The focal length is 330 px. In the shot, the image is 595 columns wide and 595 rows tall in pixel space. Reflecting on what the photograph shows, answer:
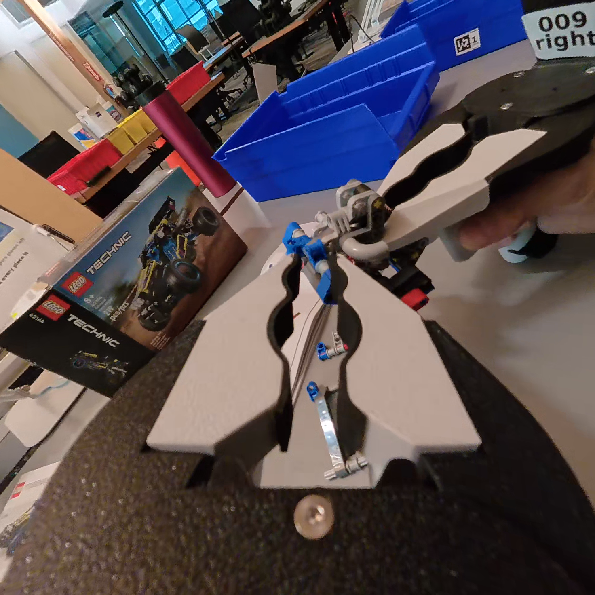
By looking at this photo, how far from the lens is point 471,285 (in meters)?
0.255

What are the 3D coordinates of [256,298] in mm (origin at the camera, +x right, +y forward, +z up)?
(-13, 107, 0)

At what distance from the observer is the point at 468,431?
6.5 cm

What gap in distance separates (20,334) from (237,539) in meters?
0.380

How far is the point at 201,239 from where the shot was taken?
0.432 meters

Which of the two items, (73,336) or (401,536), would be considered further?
(73,336)

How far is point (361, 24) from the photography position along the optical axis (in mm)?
978

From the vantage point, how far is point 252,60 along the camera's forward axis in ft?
10.588

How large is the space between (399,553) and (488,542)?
1.3 centimetres

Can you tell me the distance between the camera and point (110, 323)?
14.87 inches

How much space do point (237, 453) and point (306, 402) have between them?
8.29 inches

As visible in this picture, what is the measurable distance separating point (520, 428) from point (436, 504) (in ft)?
0.093

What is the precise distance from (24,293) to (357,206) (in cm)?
43.6

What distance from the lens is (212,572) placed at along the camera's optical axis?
4.6 centimetres

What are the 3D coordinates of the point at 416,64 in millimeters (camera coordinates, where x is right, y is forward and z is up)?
(176, 460, 340)

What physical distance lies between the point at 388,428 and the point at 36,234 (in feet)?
1.673

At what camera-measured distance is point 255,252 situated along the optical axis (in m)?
0.474

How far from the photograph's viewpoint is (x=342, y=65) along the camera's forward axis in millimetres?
512

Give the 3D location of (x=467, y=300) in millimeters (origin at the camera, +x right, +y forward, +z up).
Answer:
(135, 248, -2)

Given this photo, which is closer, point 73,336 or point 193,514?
point 193,514
